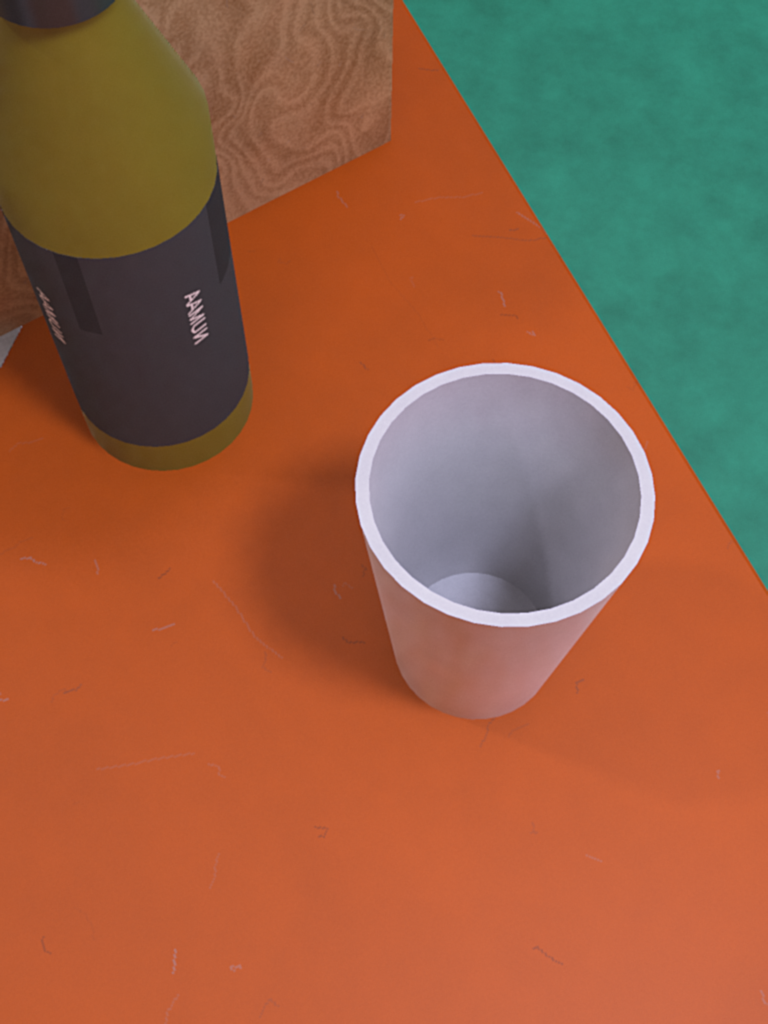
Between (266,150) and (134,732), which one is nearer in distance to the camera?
(134,732)

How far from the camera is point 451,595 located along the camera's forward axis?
14.11 inches

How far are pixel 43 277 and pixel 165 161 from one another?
5.0cm

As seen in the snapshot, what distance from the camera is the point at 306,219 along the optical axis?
0.428 meters

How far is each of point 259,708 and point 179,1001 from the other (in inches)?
3.11

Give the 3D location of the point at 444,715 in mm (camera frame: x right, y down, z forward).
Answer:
(17, 57, 346)

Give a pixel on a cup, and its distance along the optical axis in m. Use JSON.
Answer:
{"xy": [498, 528], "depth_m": 0.340}

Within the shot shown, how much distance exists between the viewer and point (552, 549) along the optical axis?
0.332m

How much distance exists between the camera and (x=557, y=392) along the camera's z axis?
0.286m

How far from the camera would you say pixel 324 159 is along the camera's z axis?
43.1cm

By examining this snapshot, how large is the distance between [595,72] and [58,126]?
4.944ft

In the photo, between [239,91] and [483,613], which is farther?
[239,91]

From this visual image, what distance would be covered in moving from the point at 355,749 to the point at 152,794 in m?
0.057

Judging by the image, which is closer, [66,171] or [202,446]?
[66,171]

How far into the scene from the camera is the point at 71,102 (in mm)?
259

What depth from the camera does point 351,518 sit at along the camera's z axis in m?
0.374

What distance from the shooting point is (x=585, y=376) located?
1.308 ft

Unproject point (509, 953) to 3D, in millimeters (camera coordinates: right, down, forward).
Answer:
(32, 114, 317)
